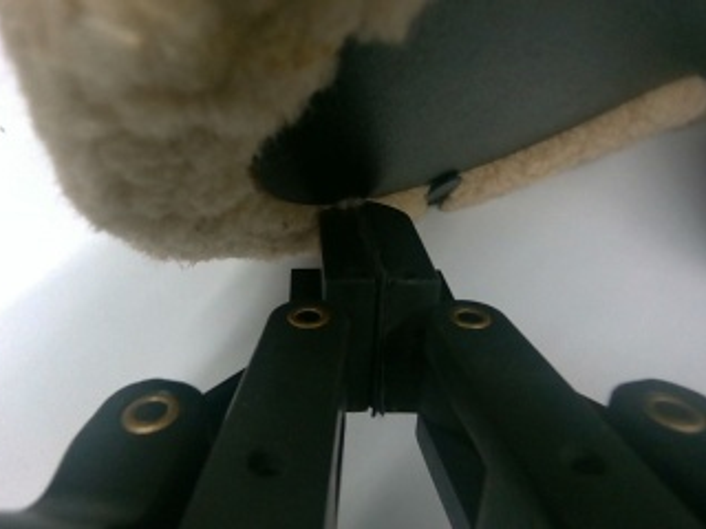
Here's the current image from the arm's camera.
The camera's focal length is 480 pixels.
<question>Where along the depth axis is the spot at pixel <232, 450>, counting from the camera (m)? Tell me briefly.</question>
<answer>It's about 0.053 m away.</answer>
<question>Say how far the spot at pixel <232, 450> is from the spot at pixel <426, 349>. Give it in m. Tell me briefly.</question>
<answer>Best guess: 0.037 m.</answer>
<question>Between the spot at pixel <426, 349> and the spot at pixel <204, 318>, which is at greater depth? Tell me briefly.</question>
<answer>Looks like the spot at pixel <204, 318>.</answer>
